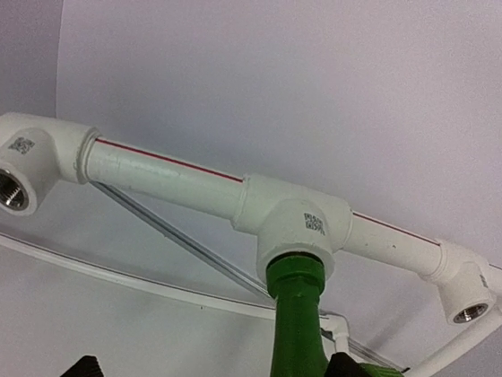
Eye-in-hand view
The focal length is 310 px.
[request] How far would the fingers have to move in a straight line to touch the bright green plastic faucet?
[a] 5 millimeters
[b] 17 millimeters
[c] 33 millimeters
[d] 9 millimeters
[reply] [c] 33 millimeters
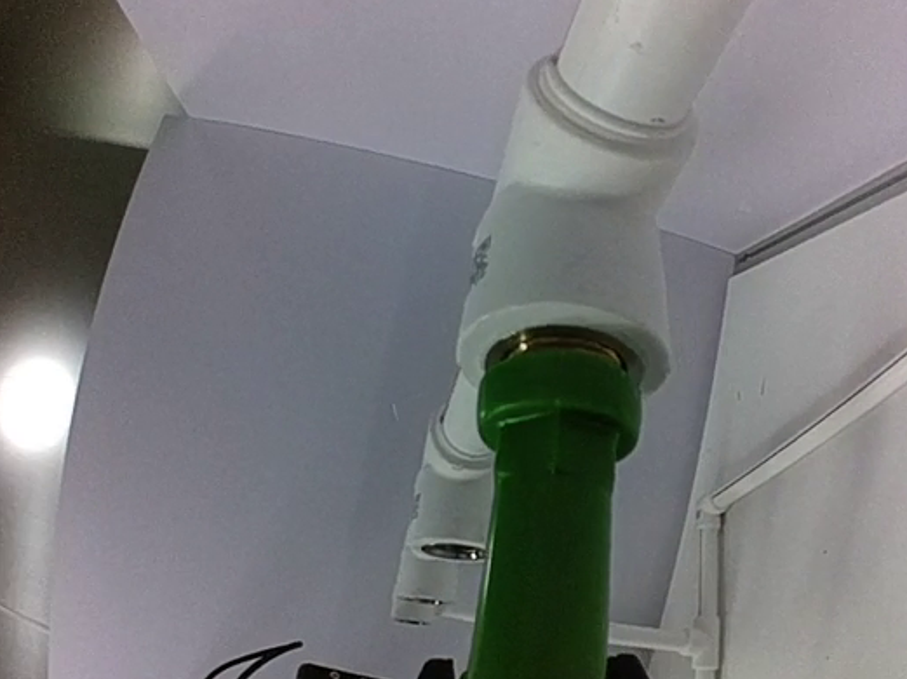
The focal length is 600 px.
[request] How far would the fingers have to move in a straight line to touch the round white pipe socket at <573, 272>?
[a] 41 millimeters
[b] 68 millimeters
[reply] [b] 68 millimeters
